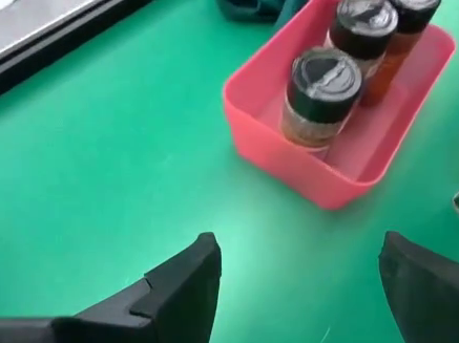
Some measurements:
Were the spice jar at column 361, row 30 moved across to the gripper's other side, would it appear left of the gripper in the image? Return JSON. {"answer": "yes"}
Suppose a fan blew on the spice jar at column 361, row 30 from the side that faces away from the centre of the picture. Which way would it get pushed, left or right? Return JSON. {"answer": "left"}
